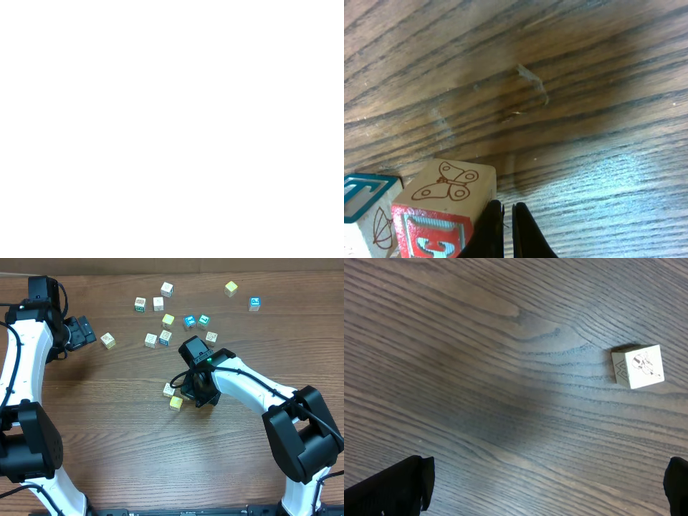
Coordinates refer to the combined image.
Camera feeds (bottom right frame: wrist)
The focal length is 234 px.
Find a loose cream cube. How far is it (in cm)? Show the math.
Position in the image: (638, 366)
Edges: (614, 371), (662, 362)
Size in pixels = √((662 - 614)² + (371 - 362)²) = 49 px
Physical size ≈ 3.9 cm
Distance from the camera = focal length · physical size / size in pixels = 234 · 3.9 / 49 = 18.6 cm
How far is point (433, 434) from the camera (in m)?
0.21
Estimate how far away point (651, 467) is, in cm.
23.8
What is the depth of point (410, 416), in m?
0.21
